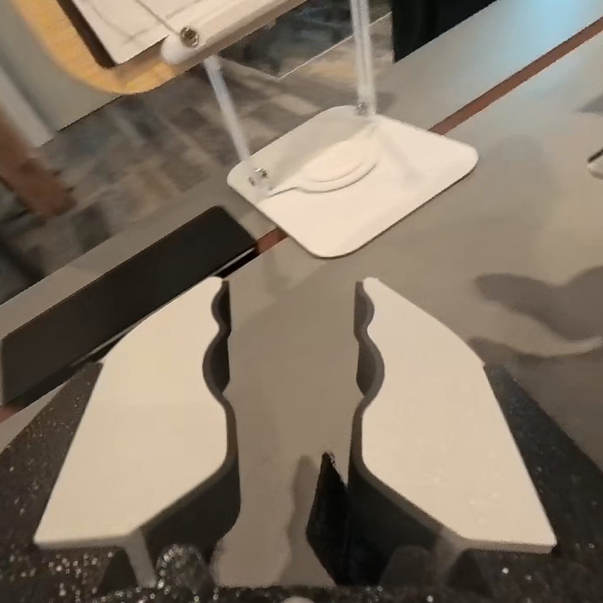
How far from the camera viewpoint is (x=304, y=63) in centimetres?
263.9

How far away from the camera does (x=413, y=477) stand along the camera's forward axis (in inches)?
2.76

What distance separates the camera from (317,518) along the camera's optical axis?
0.225 meters

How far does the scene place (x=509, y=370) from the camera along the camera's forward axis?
0.250 m

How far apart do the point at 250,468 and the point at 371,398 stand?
0.615ft

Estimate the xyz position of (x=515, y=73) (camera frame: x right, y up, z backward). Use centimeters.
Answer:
(21.3, 22.6, -46.1)

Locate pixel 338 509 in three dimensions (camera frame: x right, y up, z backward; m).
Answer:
(0.018, -0.108, -0.228)

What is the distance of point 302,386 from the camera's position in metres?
0.285

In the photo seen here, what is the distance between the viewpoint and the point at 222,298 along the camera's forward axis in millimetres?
117

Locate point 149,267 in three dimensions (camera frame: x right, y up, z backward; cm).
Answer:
(-14.8, 3.2, -43.2)

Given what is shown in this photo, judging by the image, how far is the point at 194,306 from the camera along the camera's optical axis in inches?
4.39

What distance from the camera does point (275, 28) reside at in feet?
9.992

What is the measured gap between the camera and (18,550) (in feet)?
0.192
